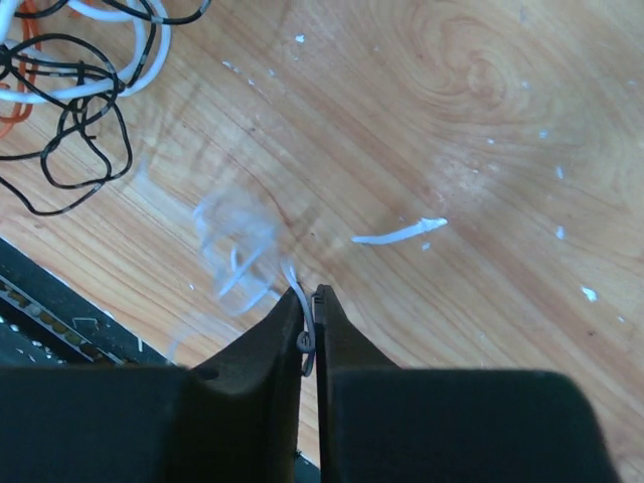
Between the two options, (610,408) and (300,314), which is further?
(610,408)

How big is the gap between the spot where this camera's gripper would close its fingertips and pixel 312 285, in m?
0.020

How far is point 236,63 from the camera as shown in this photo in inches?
5.70

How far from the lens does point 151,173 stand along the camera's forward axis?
163mm

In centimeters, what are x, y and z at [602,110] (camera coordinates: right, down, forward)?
(8.8, -4.1, 13.3)

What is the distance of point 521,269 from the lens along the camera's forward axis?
0.505ft

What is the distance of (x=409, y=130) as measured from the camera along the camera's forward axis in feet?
0.472

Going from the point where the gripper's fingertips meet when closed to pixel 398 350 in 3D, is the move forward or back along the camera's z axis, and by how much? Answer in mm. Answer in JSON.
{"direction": "forward", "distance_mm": 24}

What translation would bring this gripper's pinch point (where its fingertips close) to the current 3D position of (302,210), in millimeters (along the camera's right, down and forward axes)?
(-4, -30, 10)

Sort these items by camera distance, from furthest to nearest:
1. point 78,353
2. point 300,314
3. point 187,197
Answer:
point 78,353 > point 187,197 > point 300,314

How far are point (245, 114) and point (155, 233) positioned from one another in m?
0.061

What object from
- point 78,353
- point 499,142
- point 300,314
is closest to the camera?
point 300,314

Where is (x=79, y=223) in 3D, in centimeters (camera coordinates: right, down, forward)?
(-9.8, -0.7, 17.5)

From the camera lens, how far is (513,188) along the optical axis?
0.476ft

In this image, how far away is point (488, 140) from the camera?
5.55 inches

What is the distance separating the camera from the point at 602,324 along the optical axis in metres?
0.156

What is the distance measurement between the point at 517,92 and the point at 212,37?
101 millimetres

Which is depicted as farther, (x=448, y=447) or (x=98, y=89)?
(x=98, y=89)

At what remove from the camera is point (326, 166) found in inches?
5.99

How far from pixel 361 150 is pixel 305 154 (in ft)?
0.065

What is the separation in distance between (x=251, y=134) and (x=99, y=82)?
0.160 ft

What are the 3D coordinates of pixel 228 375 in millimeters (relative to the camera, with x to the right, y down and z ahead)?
(-16, 22, 73)

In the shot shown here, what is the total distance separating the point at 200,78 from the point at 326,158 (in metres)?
0.051

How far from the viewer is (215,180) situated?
160 mm

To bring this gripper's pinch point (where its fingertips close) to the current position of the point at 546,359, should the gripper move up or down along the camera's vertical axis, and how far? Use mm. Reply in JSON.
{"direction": "down", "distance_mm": 27}

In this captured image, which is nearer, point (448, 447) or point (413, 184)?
point (448, 447)

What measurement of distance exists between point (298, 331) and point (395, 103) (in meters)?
0.082
